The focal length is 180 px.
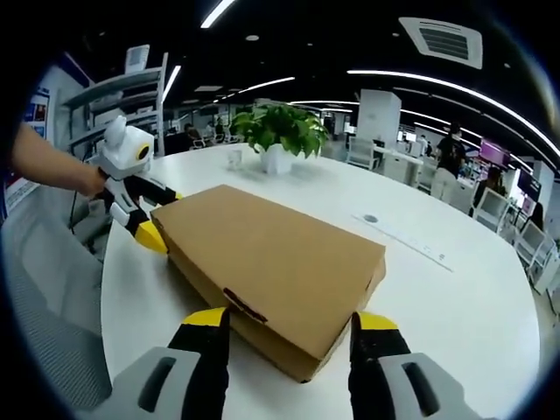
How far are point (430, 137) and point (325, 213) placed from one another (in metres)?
6.75

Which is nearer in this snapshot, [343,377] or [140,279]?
[343,377]

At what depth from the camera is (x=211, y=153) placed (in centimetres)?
121.7

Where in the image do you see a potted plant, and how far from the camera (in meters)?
(278, 131), 0.600 meters

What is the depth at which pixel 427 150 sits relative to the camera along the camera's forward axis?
434.5 centimetres

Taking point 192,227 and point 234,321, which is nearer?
point 234,321

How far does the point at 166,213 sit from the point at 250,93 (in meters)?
6.88

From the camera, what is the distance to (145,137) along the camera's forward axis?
0.17 meters

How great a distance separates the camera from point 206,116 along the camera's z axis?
5074mm

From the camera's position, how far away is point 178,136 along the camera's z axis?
218.2 centimetres

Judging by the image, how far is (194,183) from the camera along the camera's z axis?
2.036 feet

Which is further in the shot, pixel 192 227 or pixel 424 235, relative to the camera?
pixel 424 235

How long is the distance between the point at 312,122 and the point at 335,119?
581.0cm

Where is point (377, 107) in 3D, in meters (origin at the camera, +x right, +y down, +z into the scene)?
(2.594, -3.426, 4.123)

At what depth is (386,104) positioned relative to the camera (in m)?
3.93

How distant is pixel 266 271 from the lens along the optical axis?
0.14m

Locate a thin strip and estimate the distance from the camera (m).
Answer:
[372,219], 0.450 m

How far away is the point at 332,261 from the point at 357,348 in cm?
8.4

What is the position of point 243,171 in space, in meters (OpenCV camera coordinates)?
(-0.192, -0.233, 0.761)
